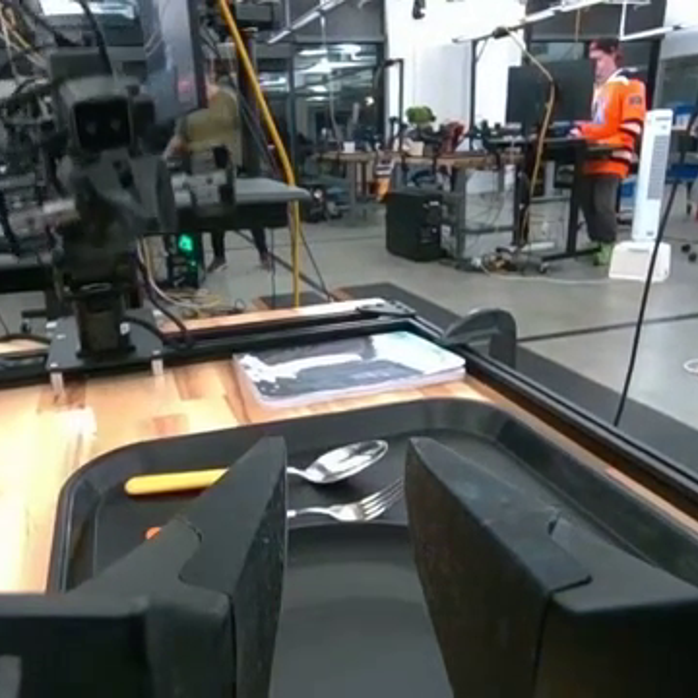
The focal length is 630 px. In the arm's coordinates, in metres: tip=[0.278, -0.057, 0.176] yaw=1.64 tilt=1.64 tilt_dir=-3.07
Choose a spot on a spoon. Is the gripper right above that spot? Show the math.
Spoon: at (348, 458)
Where the gripper would land: below the image
Offset right in the image ≈ 0.025 m
Offset up in the image ≈ 0.342 m
Image right, in the arm's axes = (cos(yaw), sin(yaw)) = (cos(1.64), sin(1.64)) = (-0.069, 0.998)
Image up, in the arm's axes = (-sin(yaw), cos(yaw)) = (-0.998, -0.069)
Move = offset right × image right + offset up × image up = 0.025 × (-0.069, 0.998) + 0.342 × (-0.998, -0.069) = (-0.343, 0.001) m
Goal = tip + move = (0.278, -0.057) + (-0.343, 0.001) = (-0.065, -0.056) m
Distance to move = √((-0.343)² + 0.001²) = 0.343 m
Lined up (within 0.02 m)? 0.343 ≥ 0.02, so no
